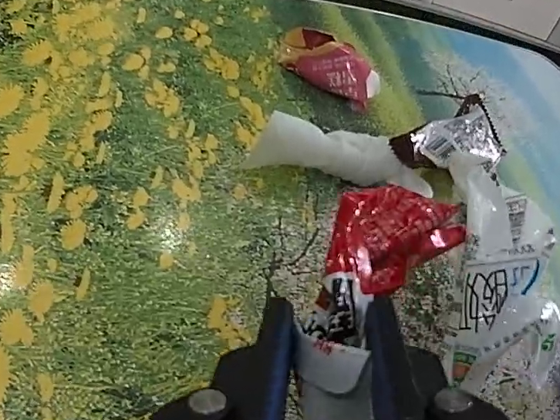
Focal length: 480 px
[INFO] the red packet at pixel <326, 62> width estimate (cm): 3.3
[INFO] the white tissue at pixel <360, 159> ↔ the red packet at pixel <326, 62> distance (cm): 8.9
